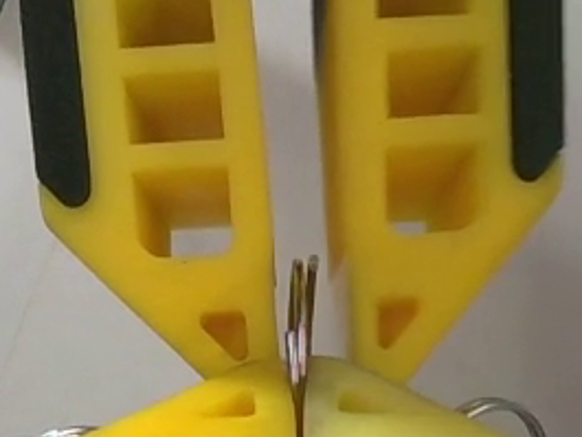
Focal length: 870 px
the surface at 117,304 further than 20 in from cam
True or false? False
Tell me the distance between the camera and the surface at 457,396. 13.2 in
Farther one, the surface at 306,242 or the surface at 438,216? The surface at 306,242
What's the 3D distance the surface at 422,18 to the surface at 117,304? 9.6 in
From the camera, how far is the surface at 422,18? 3.7 in
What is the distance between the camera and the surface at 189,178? 3.9 in
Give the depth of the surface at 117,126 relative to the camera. 3.7 in
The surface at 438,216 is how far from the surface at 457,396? 9.5 in
